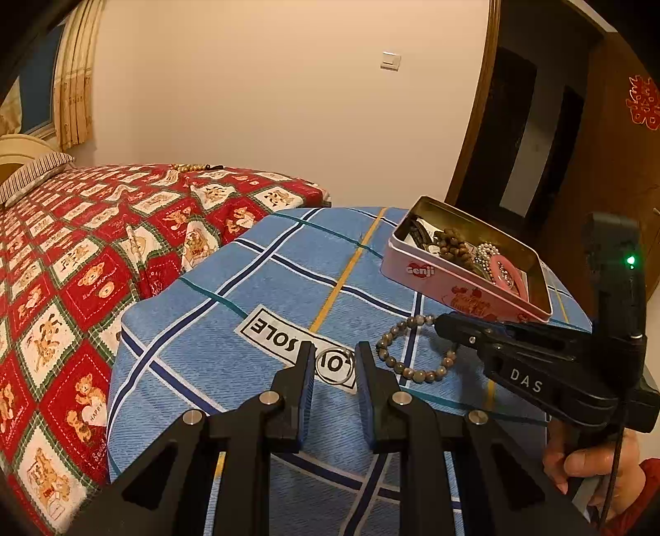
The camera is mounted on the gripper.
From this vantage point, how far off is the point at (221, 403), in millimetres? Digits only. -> 131
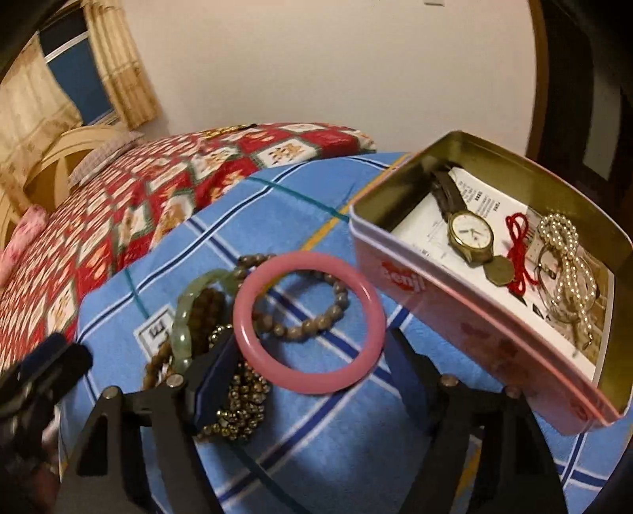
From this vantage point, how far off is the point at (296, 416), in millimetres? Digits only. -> 103
